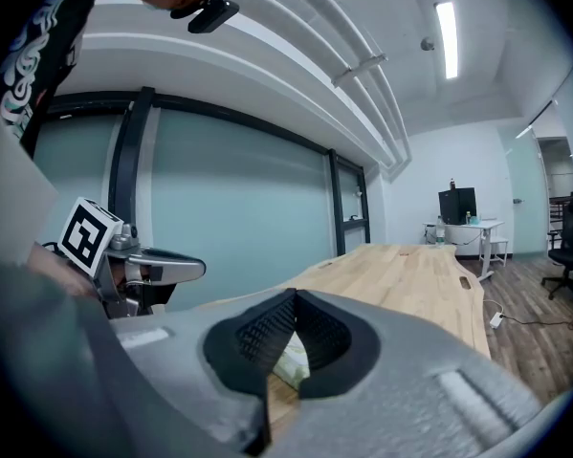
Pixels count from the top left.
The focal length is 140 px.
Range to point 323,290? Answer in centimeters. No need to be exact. 54 centimeters
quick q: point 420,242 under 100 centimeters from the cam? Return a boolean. False
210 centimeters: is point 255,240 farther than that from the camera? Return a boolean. False
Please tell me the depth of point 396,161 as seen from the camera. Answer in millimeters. 2217 millimeters
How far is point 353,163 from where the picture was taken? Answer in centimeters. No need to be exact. 181 centimeters
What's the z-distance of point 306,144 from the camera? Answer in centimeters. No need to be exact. 124 centimeters
